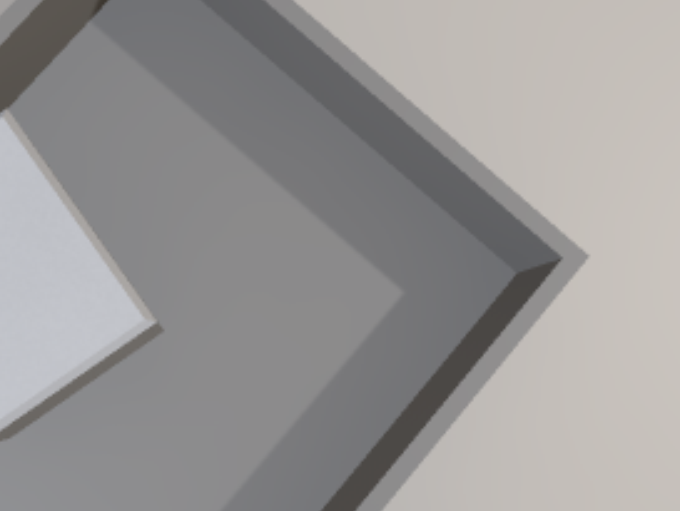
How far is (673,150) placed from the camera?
146 millimetres

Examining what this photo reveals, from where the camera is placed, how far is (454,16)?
14.2 centimetres

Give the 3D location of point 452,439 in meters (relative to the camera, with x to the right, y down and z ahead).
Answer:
(0.019, 0.032, 0.129)

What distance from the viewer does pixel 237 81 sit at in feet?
0.425

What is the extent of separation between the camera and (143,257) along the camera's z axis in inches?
4.79

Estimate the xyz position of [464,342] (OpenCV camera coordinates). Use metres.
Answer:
(0.020, 0.015, 0.127)

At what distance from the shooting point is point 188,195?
125 mm

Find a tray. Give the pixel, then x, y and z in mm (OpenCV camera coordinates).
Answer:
[188, 447], at (-25, 32, 118)

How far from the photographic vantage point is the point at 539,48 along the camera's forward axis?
0.144 metres

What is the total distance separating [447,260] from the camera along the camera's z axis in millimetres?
131

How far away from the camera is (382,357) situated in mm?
126
